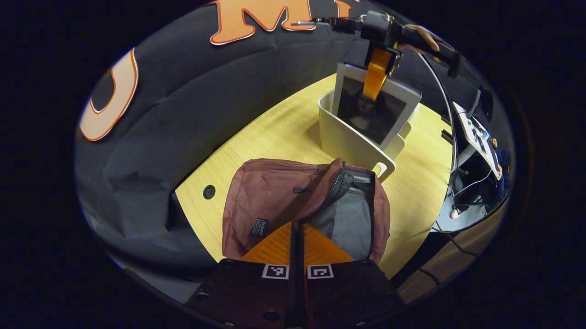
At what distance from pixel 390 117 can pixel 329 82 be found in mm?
646

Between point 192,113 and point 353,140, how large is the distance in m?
0.422

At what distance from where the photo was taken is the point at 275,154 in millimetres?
480

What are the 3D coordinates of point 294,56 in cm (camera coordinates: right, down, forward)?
(0.9, -47.1, 39.7)

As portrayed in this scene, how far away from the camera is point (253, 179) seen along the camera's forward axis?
1.074ft

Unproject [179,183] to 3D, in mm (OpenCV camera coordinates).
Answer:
(-443, 69, 453)

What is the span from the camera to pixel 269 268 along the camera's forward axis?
0.213 ft

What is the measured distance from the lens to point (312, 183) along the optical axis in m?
0.329

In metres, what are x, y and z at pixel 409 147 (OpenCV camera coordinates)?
(0.435, -0.085, 0.408)

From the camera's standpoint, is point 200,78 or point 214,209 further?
point 214,209

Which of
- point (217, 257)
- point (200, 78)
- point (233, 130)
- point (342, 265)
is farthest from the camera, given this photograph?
point (233, 130)

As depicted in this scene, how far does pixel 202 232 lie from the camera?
0.360 metres

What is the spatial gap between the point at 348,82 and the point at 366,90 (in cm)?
4.1

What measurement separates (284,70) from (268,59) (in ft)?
0.360

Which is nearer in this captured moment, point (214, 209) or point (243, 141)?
point (214, 209)

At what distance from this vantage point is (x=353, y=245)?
0.932 ft

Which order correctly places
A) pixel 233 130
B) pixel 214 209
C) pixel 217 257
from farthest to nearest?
pixel 233 130
pixel 214 209
pixel 217 257

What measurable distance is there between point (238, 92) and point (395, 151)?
1.647 feet

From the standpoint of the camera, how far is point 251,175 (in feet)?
1.076

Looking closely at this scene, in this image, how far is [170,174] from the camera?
372 mm

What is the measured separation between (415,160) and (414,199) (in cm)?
16.2

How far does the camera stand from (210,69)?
245 millimetres
